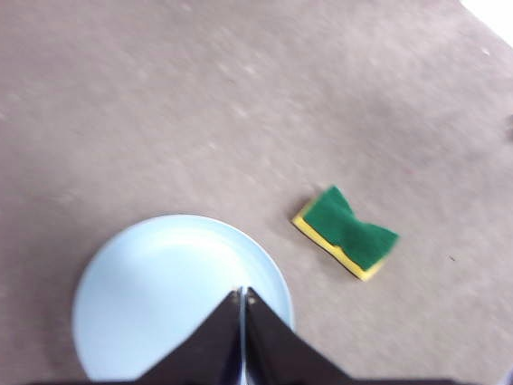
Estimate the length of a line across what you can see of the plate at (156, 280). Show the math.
Real size ≈ 19.9 cm
Edges: (72, 321), (269, 257)
Size in the image = √((269 - 72)² + (321 - 257)²) = 207 px
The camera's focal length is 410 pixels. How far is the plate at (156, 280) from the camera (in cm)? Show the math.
Depth = focal length · real size / size in the image = 410 · 19.9 / 207 = 39.4 cm
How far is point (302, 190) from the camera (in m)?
0.521
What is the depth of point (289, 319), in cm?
41.9
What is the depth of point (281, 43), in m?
0.662
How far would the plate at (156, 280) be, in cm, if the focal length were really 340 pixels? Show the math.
Depth = focal length · real size / size in the image = 340 · 19.9 / 207 = 32.7 cm
